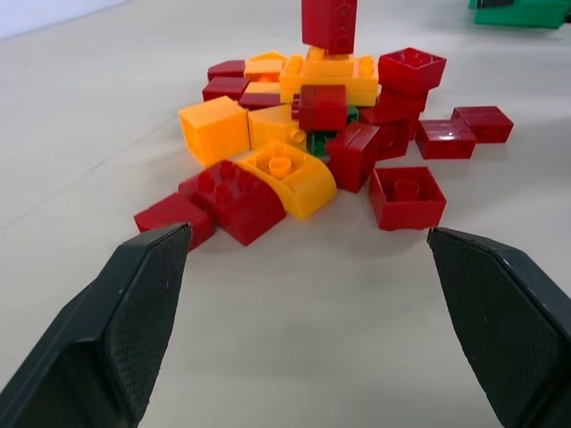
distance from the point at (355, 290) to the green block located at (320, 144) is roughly 9.6 centimeters
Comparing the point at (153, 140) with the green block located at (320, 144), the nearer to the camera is the green block located at (320, 144).
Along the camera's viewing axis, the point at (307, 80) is 21.9 centimeters out.
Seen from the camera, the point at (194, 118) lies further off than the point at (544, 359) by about 17.4 centimeters.
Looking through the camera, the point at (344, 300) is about 15.8 centimeters away.
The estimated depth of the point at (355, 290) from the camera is 16.2 centimeters.
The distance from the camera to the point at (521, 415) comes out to 6.4 centimeters.
